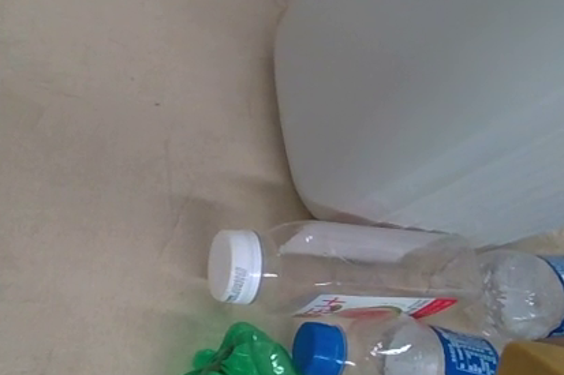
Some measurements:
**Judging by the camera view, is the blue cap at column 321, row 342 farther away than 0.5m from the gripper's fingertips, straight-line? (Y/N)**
N

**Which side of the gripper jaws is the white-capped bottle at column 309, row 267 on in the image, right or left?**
Right

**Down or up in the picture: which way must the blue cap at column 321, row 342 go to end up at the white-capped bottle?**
Up

